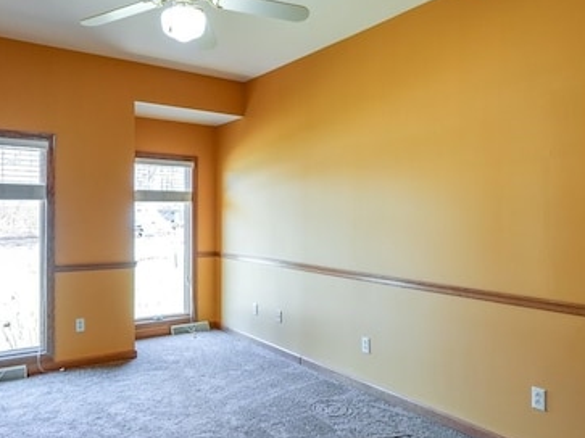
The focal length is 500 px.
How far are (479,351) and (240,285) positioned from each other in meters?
2.87

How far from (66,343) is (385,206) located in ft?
9.65

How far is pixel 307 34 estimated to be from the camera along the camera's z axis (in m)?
4.02

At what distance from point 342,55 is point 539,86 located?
1707 mm

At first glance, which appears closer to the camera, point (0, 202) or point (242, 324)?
point (0, 202)

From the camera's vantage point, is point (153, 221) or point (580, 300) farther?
point (153, 221)

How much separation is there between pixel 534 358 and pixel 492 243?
0.67m

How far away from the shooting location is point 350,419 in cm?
334

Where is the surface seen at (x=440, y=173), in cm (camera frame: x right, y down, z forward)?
(95, -30, 337)

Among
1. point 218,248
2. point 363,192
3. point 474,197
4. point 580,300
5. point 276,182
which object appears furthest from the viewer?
point 218,248

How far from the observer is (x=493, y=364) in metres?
3.05

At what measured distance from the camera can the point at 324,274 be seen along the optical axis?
4311 millimetres

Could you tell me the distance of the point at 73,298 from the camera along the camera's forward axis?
14.0 feet

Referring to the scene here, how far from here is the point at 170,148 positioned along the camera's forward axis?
5.55m

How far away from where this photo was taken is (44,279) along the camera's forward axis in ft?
13.7

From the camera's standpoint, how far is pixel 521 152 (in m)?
2.94

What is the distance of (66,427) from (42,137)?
7.82ft

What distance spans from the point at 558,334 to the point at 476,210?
82 cm

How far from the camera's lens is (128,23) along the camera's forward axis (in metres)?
3.69

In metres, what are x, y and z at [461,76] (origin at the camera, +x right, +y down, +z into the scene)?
(1.05, -0.89, 3.24)

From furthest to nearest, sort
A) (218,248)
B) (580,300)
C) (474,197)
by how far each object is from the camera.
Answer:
(218,248) → (474,197) → (580,300)

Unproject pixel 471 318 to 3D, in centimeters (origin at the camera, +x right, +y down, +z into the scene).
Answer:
(108, 61, 317)

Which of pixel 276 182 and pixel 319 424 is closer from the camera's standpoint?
pixel 319 424
